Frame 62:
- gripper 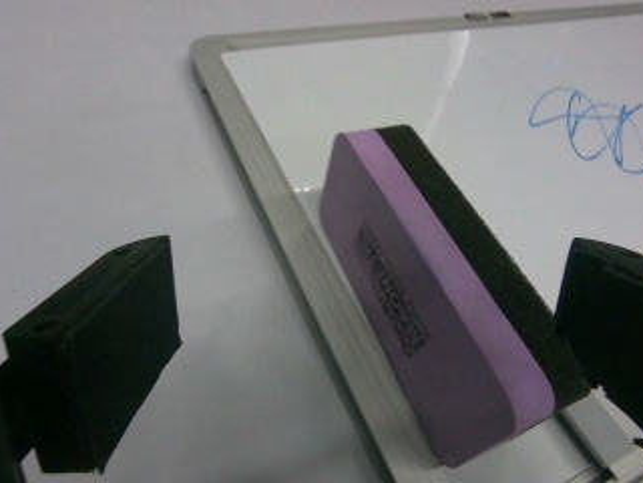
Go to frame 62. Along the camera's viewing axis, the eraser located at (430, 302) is 5.2 inches out.
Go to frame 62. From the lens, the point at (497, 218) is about 8.4 inches away.
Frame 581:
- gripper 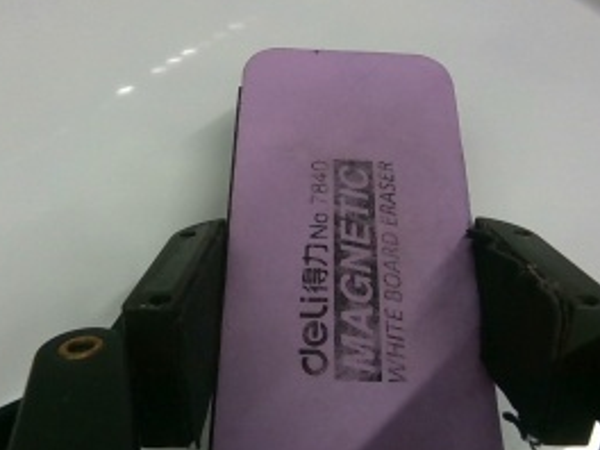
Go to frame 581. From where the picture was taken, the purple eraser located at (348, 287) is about 3.4 inches away.
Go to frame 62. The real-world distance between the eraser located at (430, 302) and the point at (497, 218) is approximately 4.0 inches.
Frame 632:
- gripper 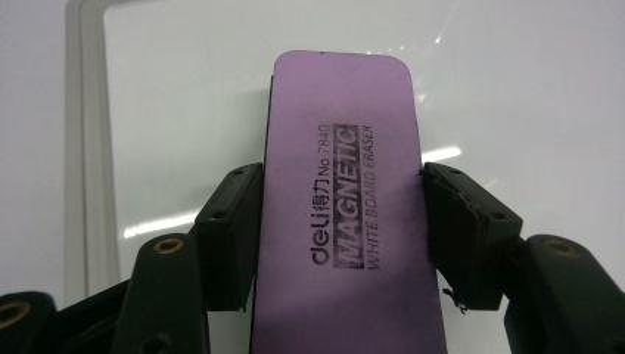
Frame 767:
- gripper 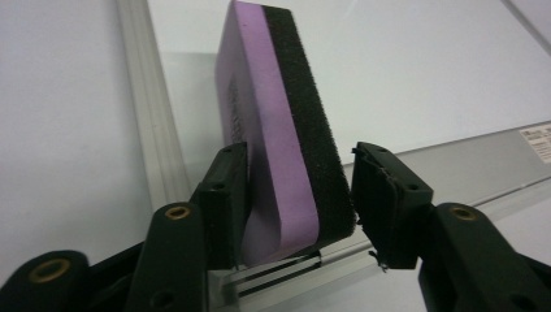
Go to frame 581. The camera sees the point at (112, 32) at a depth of 6.4 inches.
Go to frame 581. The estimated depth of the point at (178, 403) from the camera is 2.8 inches.
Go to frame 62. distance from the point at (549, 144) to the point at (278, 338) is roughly 7.9 inches
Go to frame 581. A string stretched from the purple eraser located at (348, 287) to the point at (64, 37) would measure 5.3 inches.
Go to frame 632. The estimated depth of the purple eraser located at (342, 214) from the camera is 3.4 inches.
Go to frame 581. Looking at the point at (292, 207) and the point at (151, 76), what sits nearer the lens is the point at (292, 207).
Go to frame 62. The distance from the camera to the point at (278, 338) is 6.5 inches.
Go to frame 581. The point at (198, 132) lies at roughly 5.8 inches from the camera.
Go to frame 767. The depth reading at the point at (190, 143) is 5.8 inches.
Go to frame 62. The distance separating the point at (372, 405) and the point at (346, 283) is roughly 2.0 inches.
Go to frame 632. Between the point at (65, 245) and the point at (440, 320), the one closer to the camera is the point at (440, 320).
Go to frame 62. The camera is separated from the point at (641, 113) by 11.5 inches.
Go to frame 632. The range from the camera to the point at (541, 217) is 5.2 inches.
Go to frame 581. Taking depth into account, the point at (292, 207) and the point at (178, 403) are 1.6 inches apart.
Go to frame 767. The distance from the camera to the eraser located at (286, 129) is 3.8 inches.
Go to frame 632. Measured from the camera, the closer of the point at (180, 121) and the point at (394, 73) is the point at (394, 73).
